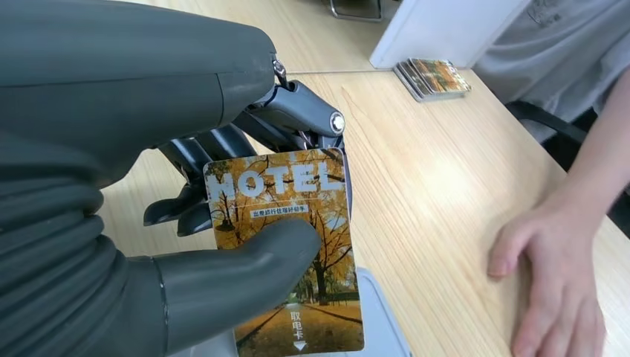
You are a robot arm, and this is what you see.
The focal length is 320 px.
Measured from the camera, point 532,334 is 224 mm away.
